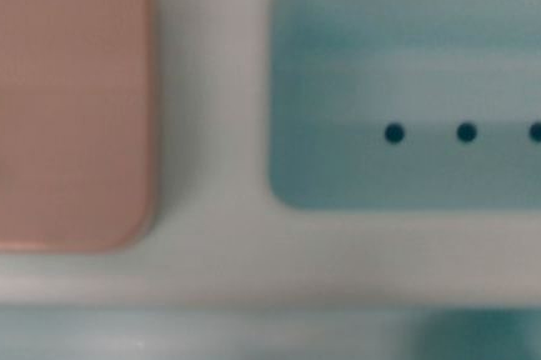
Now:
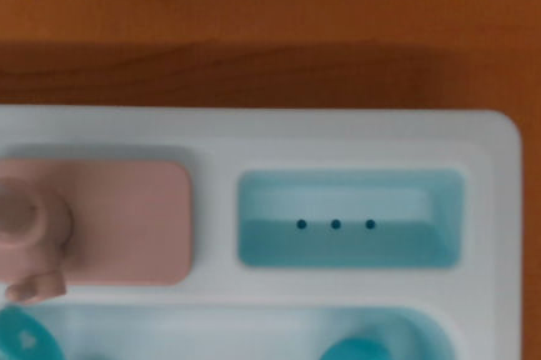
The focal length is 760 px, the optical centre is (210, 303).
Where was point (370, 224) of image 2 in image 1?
[538, 131]
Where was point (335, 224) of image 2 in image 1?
[465, 132]
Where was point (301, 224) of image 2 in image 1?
[395, 133]
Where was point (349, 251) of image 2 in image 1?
[494, 188]
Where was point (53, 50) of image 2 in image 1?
out of view
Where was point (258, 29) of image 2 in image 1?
out of view
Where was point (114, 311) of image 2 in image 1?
[18, 315]
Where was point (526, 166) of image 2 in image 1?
out of view
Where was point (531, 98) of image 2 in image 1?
out of view
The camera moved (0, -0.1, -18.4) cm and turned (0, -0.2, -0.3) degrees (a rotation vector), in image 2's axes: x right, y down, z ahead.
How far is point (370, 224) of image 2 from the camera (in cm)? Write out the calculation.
Match in image 1: (538, 131)
Lens distortion: small
With the camera's turn undone = (538, 131) rotated by (0, 0.2, 0.3) degrees = (542, 132)
Parallax in x = 542 - 370 = 172 px
Pixels from centre = 542 - 210 = 332 px
Depth = (focal length · move right - pixels from centre · move ahead) / parallax = (760 · 0 - 332 · (-18.4)) / 172 = (0 - (-6108.8)) / 172 = 6108.8 / 172 = 35.5 cm
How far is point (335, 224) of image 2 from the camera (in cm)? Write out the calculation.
Match in image 1: (465, 132)
Lens distortion: small
With the camera's turn undone = (465, 132) rotated by (0, 0.2, 0.3) degrees = (469, 133)
Parallax in x = 469 - 335 = 134 px
Pixels from centre = 469 - 210 = 259 px
Depth = (focal length · move right - pixels from centre · move ahead) / parallax = (760 · 0 - 259 · (-18.4)) / 134 = (0 - (-4765.6)) / 134 = 4765.6 / 134 = 35.6 cm
